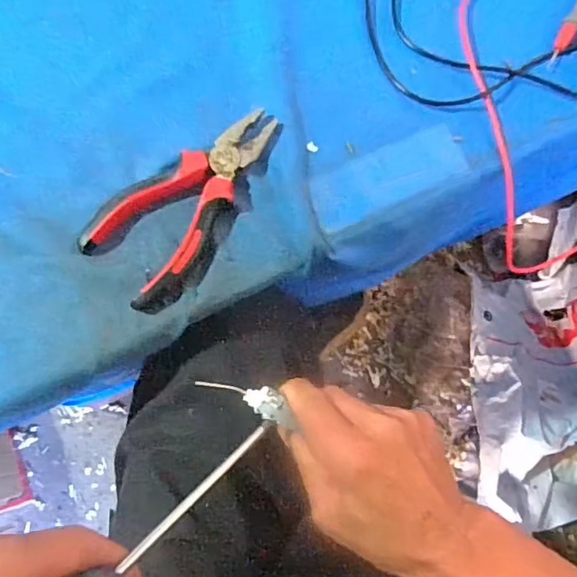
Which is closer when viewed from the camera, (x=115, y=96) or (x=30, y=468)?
(x=115, y=96)

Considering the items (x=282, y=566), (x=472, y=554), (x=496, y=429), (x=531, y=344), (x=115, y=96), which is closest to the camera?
(x=472, y=554)

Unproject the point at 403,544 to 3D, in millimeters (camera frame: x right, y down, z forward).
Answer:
(64, 145, 302)

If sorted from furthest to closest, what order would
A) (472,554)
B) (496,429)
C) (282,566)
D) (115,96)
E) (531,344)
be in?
1. (531,344)
2. (496,429)
3. (115,96)
4. (282,566)
5. (472,554)

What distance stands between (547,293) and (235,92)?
818 mm

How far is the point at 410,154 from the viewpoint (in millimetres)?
406

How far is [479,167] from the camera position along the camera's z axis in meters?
0.405

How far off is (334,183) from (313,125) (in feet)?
0.153

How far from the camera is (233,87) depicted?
0.409 metres

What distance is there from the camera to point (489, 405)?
0.892 meters

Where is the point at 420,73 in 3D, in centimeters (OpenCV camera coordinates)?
(9.4, -15.5, 42.3)

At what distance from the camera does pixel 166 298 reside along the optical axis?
367mm

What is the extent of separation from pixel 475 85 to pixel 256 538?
1.178 ft

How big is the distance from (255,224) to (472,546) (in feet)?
0.791

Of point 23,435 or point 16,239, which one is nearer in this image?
point 16,239

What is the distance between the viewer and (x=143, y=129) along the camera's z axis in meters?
0.400

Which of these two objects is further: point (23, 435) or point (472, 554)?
point (23, 435)

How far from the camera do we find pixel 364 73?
423 mm

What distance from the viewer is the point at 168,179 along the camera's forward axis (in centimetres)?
38.1

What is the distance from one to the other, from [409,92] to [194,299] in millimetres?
218

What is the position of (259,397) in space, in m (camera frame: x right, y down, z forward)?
(-0.020, 0.072, 0.350)

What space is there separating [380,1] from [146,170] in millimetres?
221

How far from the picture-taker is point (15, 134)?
0.403 meters
